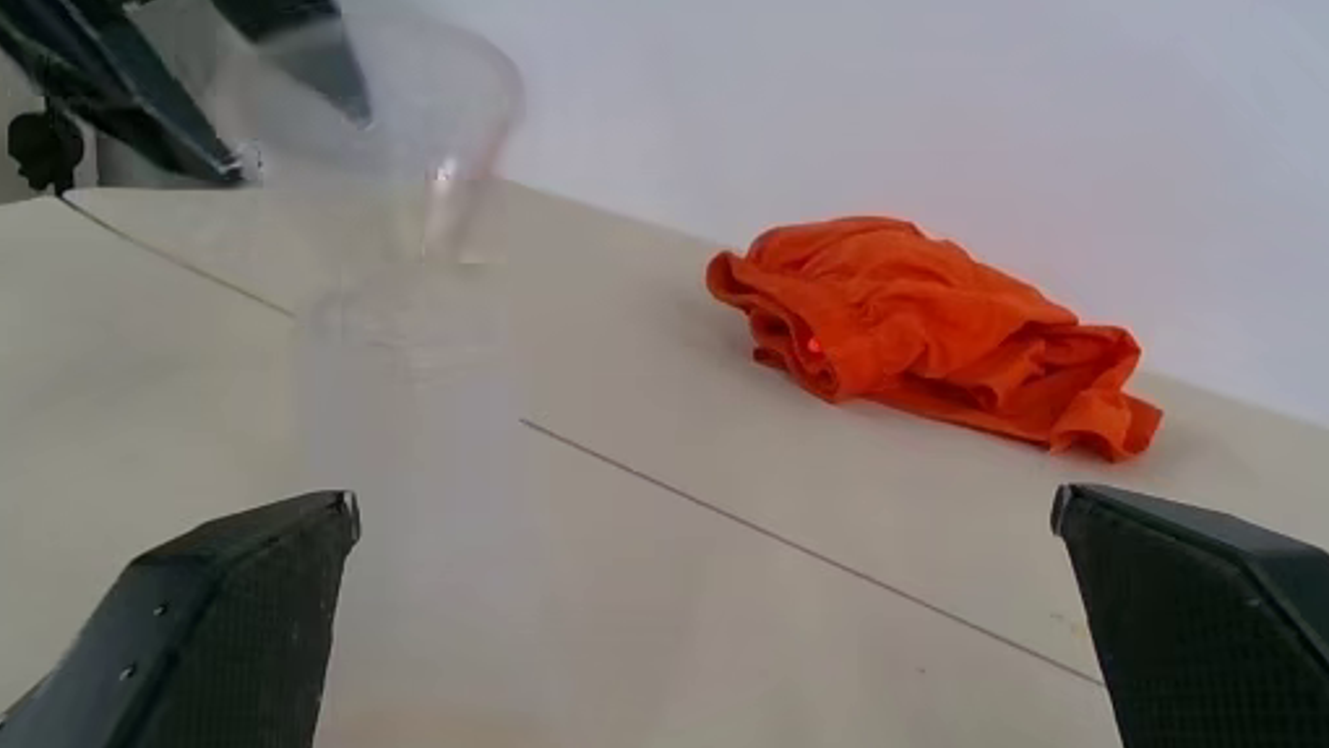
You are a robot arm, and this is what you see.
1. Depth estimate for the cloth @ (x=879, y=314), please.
about 56.9cm
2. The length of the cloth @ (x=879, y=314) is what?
about 25.2cm
